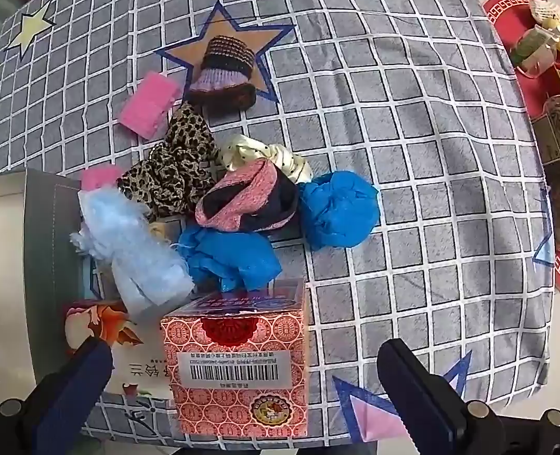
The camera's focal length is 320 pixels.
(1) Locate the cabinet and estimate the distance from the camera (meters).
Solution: No cabinet visible.
